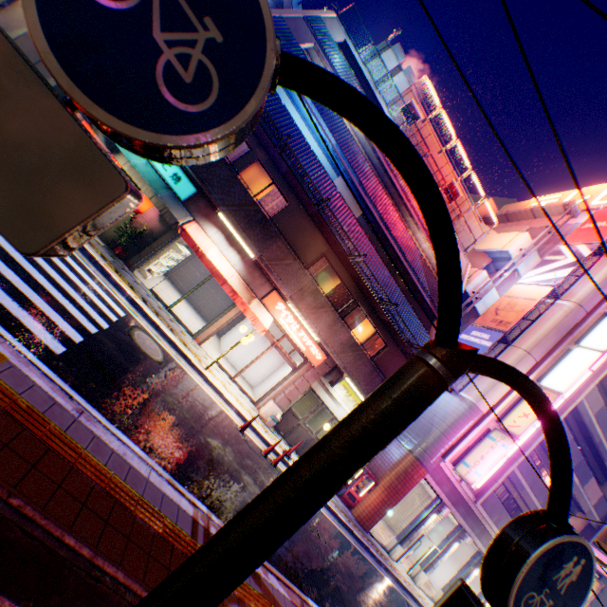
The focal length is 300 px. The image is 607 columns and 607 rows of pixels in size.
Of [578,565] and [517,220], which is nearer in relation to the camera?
[578,565]

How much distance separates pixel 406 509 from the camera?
86.1ft

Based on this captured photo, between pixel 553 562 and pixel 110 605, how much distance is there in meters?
3.63

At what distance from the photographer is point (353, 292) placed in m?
14.5

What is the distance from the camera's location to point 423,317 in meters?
17.9

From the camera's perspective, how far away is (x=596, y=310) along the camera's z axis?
59.3 ft

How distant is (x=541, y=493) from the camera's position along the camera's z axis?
62.7 ft

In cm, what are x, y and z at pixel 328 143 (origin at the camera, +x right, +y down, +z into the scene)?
(116, -740, 1405)

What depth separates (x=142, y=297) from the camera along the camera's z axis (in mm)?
10922

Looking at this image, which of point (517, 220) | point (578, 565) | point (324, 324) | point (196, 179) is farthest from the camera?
point (517, 220)

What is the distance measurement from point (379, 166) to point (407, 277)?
6689 mm

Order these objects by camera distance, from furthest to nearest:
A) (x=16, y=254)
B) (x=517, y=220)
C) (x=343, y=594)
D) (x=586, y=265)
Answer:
(x=517, y=220) → (x=586, y=265) → (x=343, y=594) → (x=16, y=254)

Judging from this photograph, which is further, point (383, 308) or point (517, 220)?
point (517, 220)

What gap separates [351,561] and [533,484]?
1485cm

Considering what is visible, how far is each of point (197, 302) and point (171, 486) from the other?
566 inches

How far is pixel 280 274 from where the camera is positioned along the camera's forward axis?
12078 mm

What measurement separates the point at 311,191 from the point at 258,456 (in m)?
10.1

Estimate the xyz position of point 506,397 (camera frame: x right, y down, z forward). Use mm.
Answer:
(11427, 5301, 17047)

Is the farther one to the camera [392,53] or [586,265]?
[586,265]

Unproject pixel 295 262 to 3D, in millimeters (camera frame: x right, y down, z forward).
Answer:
(-324, -1656, 12180)

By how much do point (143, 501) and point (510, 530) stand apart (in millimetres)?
4533

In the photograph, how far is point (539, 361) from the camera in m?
17.6

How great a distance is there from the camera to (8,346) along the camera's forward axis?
4.06 metres
